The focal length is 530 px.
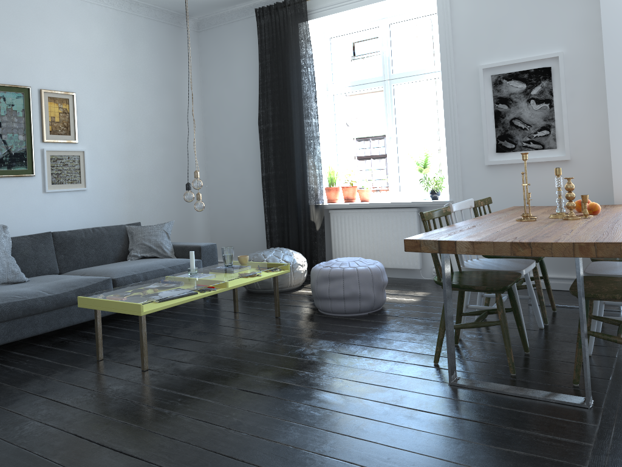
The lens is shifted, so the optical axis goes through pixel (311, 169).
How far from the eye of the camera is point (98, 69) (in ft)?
18.1

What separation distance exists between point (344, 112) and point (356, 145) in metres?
0.41

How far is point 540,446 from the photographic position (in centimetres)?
197

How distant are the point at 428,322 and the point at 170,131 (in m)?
3.86

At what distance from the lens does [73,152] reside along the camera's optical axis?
5216mm

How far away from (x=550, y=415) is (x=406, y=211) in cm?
307

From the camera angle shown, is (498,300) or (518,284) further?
(518,284)

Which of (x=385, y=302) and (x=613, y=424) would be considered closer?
(x=613, y=424)

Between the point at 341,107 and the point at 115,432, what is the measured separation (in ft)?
14.6

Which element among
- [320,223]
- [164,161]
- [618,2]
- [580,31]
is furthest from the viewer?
[164,161]

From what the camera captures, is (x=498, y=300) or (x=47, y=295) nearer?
(x=498, y=300)

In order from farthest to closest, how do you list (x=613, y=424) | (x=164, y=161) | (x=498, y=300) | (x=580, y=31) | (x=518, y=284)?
(x=164, y=161)
(x=580, y=31)
(x=518, y=284)
(x=498, y=300)
(x=613, y=424)

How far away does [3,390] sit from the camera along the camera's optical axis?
2874mm

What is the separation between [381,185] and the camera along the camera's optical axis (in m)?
5.90

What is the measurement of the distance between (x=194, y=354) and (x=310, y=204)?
2616 millimetres

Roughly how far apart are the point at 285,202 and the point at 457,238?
344 cm

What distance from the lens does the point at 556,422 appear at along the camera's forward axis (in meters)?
2.16

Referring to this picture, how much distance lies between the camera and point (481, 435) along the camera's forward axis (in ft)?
6.85

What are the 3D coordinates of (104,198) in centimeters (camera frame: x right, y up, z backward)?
(-212, -30, -548)

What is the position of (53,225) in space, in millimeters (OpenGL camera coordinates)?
(-2418, -527, -5017)

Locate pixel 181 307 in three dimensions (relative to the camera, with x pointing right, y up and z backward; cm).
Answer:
(-112, -119, -462)

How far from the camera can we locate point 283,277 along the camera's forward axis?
4979 millimetres

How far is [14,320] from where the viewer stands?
356cm
